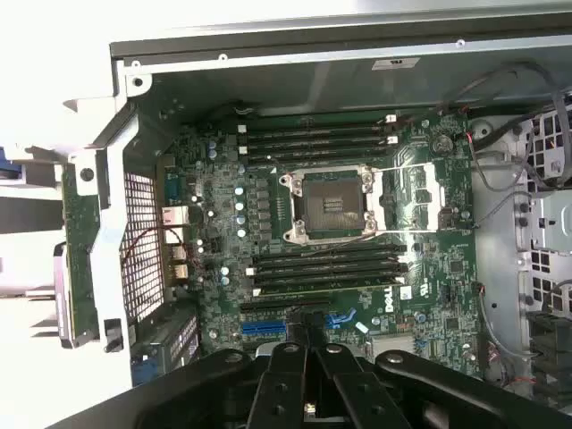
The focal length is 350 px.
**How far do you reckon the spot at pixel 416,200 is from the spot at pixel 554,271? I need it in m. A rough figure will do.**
They're about 0.15 metres apart.

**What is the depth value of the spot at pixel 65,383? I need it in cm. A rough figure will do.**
The depth is 37 centimetres.

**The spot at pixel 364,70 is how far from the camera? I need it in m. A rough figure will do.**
0.25 metres.

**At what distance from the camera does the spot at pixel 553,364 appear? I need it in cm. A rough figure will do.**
Looks like 29 centimetres.

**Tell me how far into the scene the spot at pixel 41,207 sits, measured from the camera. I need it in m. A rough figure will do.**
The camera is 0.32 metres from the spot at pixel 41,207.

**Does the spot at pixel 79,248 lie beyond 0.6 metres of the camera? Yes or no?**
no

